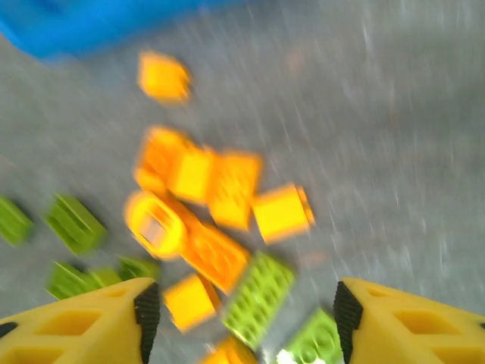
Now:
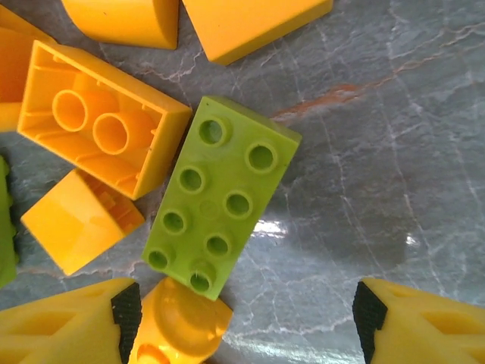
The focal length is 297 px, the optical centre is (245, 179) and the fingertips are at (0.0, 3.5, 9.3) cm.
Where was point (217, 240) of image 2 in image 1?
[259, 315]
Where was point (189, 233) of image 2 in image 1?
[246, 310]
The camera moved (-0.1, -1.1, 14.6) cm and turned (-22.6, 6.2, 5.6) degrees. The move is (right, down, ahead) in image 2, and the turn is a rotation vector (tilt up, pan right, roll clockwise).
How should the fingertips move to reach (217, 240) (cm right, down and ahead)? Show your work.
In image 1: (259, 315)
Lens distortion: small
Corrected for the turn = (259, 315) rotated by (22.6, -6.2, -5.6) degrees = (233, 189)
Parallax in y = 189 - 240 = -51 px
Pixels from centre = 189 - 179 = 10 px
Depth = (focal length * move down - pixels from centre * move ahead) / parallax = (297 * (-1.1) - 10 * 14.6) / (-51) = (-326.7 - 146) / (-51) = -472.7 / (-51) = 9.3 cm
Right of the camera = (x - centre x) * depth / focal length = (217 - 245) * 9.3 / 297 = -0.9 cm
Down from the camera = (y - centre y) * depth / focal length = (240 - 179) * 9.3 / 297 = 1.9 cm
Offset = (right, down, depth) - fingertips = (-0.9, 1.9, 9.3) - (0.0, 3.5, 9.3) = (-0.9, -1.6, 0.0) cm
If I closed now, would that point be between the fingertips? maybe
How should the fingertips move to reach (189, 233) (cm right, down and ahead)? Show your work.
In image 1: (246, 310)
Lens distortion: small
Corrected for the turn = (246, 310) rotated by (22.6, -6.2, -5.6) degrees = (221, 186)
Parallax in y = 186 - 233 = -47 px
Pixels from centre = 186 - 179 = 7 px
Depth = (focal length * move down - pixels from centre * move ahead) / parallax = (297 * (-1.1) - 7 * 14.6) / (-47) = (-326.7 - 102.2) / (-47) = -428.9 / (-47) = 9.1 cm
Right of the camera = (x - centre x) * depth / focal length = (189 - 245) * 9.1 / 297 = -1.7 cm
Down from the camera = (y - centre y) * depth / focal length = (233 - 179) * 9.1 / 297 = 1.7 cm
Offset = (right, down, depth) - fingertips = (-1.7, 1.7, 9.1) - (0.0, 3.5, 9.3) = (-1.7, -1.8, -0.2) cm
If I closed now, would that point be between the fingertips? maybe
